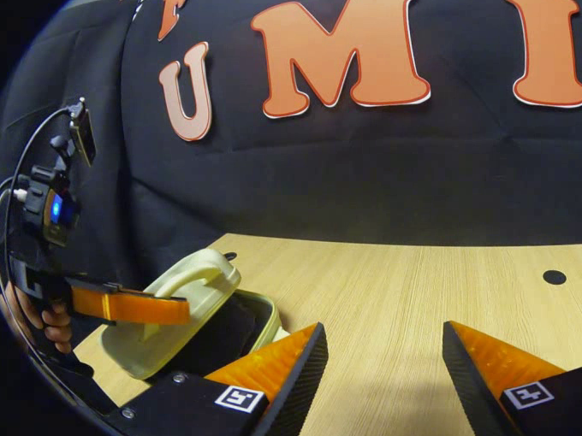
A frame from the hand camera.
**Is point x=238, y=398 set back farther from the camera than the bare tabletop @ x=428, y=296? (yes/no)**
No.

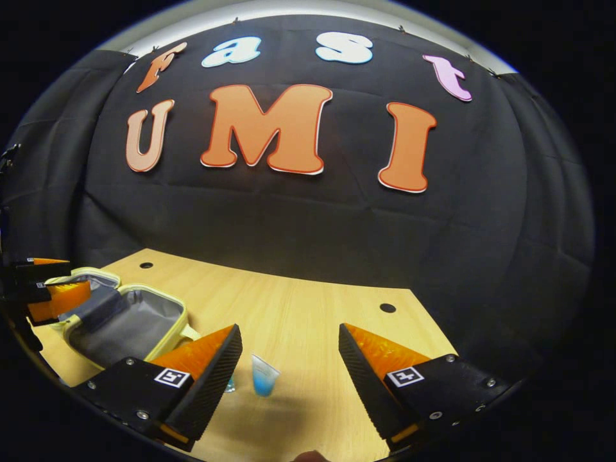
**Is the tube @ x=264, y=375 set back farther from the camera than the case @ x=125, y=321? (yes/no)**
No.

